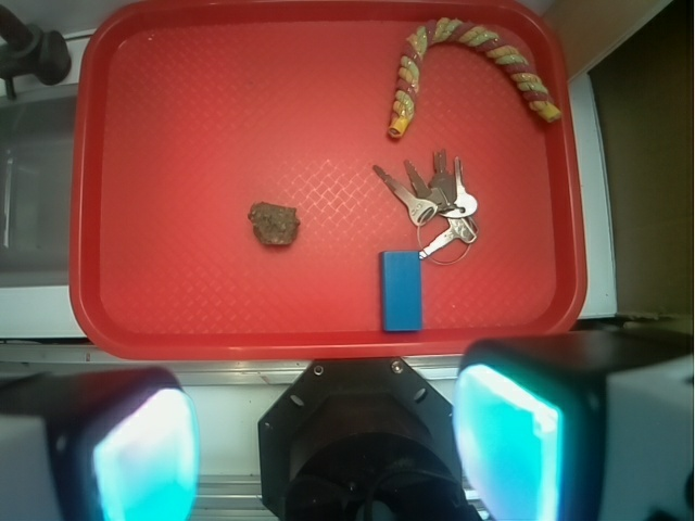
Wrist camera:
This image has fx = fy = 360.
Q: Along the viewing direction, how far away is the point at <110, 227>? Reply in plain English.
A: Somewhere near 0.287 metres.
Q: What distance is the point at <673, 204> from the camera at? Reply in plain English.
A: The depth is 0.241 metres.
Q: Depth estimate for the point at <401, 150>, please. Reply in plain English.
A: 0.293 metres, roughly.
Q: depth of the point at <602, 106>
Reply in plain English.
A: About 0.295 metres.
